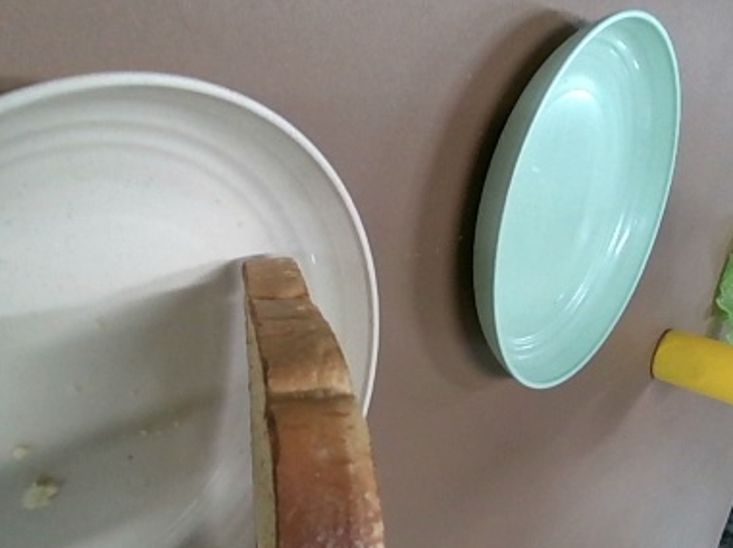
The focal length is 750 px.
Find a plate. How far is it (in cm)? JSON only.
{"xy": [583, 160], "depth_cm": 42.2}
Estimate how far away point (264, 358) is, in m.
0.16
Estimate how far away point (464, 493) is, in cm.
46.5
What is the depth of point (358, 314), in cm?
28.8
